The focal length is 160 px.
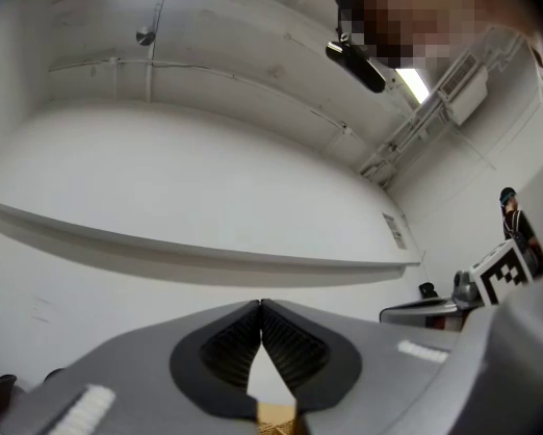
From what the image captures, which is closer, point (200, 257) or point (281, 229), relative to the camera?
point (200, 257)

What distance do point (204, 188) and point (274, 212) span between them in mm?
459

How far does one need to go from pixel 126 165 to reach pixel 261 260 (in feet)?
3.33

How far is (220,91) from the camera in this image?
52.17 inches

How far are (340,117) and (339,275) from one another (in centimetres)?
200.5

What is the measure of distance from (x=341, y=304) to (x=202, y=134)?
1767 millimetres

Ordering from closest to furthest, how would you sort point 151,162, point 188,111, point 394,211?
point 151,162
point 188,111
point 394,211

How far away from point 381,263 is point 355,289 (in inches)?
16.68

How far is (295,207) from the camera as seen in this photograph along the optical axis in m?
1.15

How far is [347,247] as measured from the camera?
118.4 cm

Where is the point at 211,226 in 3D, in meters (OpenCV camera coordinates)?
(-0.303, 0.044, 0.756)

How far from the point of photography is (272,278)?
922 mm

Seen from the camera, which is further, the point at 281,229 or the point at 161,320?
the point at 281,229

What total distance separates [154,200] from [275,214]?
0.71 meters

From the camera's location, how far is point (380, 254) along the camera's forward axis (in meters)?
1.38

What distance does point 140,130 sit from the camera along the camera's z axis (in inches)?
35.62

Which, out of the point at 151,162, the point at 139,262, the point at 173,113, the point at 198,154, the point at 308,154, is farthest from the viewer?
the point at 308,154

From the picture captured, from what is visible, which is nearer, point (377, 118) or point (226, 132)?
point (226, 132)

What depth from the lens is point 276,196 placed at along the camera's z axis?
3.689ft

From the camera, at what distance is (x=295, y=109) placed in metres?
1.60

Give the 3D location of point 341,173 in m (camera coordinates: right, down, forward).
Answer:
(0.959, -0.602, 2.044)

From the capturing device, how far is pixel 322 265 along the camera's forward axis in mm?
1124

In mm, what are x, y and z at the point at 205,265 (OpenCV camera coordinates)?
(-356, 264, 779)
